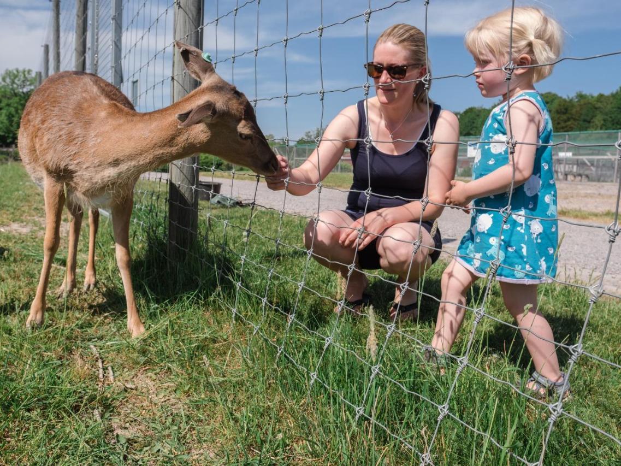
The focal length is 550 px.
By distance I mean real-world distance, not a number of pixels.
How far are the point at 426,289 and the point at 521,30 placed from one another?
2.07 m

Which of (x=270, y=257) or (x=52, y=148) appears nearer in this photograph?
(x=52, y=148)

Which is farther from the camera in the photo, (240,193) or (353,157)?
(240,193)

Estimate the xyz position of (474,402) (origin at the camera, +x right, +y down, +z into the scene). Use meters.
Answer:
(0.56, 0.59, 1.90)

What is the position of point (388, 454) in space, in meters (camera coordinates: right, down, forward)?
(0.26, 0.74, 1.84)

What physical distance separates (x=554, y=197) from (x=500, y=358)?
84 centimetres

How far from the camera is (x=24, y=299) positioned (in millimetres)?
3553

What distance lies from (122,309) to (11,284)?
878 mm

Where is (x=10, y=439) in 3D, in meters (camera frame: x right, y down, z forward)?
(-1.15, 0.79, 2.09)

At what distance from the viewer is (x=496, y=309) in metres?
3.47

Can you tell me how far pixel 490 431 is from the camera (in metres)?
1.70

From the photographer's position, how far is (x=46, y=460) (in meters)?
1.97

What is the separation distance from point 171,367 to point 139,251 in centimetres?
199

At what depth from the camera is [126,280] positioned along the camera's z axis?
11.2ft

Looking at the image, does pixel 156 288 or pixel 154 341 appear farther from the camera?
pixel 156 288

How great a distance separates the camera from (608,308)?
357 centimetres

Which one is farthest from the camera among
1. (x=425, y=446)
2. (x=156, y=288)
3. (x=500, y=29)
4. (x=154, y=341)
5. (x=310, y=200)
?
(x=310, y=200)

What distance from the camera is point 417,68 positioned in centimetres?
274

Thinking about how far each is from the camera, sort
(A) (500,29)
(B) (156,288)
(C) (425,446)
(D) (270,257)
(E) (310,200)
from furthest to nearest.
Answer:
(E) (310,200) → (D) (270,257) → (B) (156,288) → (A) (500,29) → (C) (425,446)

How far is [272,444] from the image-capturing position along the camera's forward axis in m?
1.98

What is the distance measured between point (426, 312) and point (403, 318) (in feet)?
0.72

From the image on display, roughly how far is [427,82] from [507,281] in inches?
34.2

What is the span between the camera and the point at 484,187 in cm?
216
